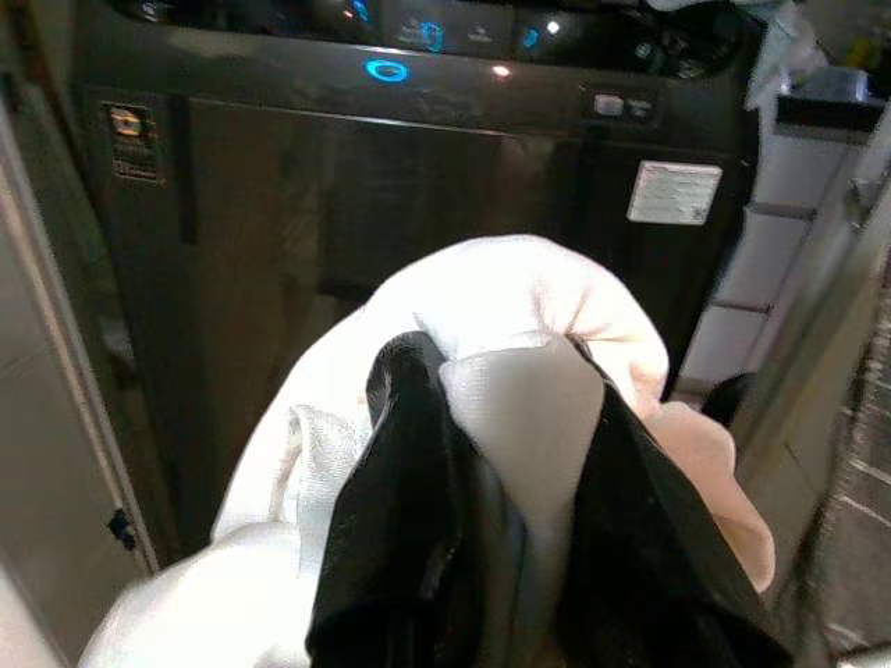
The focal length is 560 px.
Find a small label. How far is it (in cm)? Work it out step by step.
Pixel: (673, 194)
Opposite edges: (634, 191), (713, 196)
Span in the image = sqrt((713 - 634)**2 + (196 - 191)**2) = 79 px
True span ~ 5.5 cm
Distance from the camera = focal length * true span / span in the image = 560 * 5.5 / 79 = 39.0 cm
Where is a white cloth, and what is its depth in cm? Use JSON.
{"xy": [496, 302], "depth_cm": 8.5}
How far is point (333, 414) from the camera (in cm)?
10.7
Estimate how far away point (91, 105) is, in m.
0.41
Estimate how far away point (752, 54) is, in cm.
36.9
